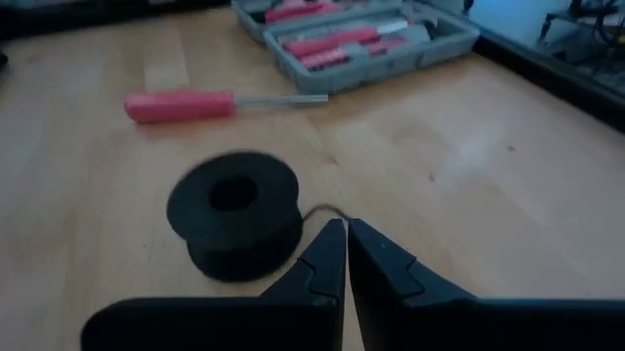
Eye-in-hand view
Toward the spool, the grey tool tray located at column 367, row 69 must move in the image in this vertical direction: down.
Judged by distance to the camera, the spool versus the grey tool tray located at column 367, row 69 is closer.
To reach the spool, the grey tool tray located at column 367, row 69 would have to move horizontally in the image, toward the left.
